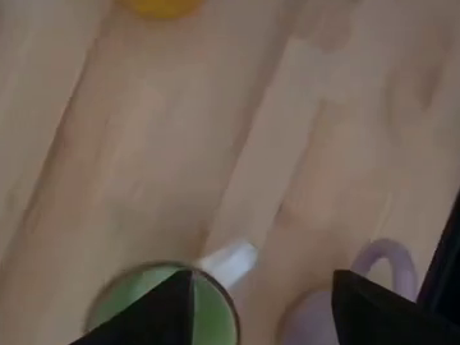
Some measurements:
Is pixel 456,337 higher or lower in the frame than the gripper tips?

lower

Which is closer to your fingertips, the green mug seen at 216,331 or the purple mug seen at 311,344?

the green mug

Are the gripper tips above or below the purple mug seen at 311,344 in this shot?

above

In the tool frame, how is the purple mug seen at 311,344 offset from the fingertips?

0.045 m right, 0.123 m down, 0.142 m forward

